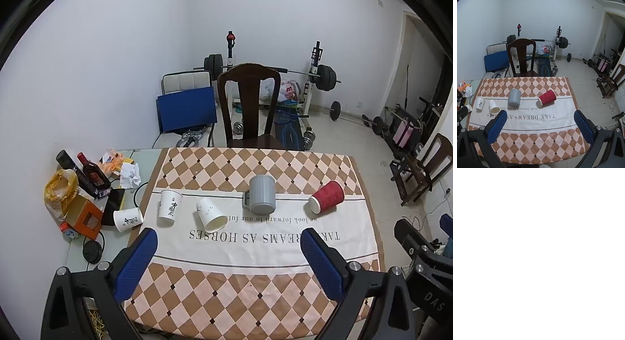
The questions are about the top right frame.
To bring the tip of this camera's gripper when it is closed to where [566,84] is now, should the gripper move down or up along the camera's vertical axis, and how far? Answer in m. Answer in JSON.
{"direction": "up", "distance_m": 0.043}

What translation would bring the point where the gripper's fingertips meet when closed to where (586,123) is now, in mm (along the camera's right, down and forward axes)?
(54, 3, -54)

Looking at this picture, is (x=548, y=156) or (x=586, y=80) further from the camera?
(x=586, y=80)

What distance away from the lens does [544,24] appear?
1.674 m

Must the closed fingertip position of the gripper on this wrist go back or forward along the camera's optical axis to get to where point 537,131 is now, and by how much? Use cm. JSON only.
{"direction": "forward", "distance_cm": 29.5}

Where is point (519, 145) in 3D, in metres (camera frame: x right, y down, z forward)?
(-0.128, 0.353, 0.347)

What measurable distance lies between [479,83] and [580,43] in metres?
2.759

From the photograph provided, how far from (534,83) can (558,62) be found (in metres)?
1.922

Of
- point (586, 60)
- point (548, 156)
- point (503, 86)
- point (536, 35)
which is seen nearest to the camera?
point (548, 156)

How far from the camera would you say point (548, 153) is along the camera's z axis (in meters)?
0.324

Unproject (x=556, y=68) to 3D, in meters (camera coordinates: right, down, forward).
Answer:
(0.381, -0.377, 1.923)

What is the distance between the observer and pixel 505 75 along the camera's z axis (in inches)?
46.16

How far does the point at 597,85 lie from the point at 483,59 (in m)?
2.728

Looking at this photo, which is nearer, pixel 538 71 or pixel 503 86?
pixel 503 86

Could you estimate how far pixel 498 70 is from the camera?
123.5cm

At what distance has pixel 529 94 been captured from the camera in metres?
0.605

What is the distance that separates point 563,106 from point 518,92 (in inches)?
13.18

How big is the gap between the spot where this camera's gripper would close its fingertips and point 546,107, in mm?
431

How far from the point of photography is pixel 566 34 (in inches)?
75.68

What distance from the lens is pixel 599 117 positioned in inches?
46.67

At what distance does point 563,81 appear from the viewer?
73.2 cm

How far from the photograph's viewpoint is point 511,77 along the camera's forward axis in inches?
56.41

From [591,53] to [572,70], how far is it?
129.0 cm

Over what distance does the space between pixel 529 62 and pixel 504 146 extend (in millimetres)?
2098

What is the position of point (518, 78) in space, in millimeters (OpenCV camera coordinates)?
(-205, -49, 708)

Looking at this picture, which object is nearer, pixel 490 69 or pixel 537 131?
pixel 537 131

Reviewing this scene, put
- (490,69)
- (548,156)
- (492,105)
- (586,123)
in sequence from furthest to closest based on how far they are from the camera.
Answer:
(490,69) → (492,105) → (548,156) → (586,123)
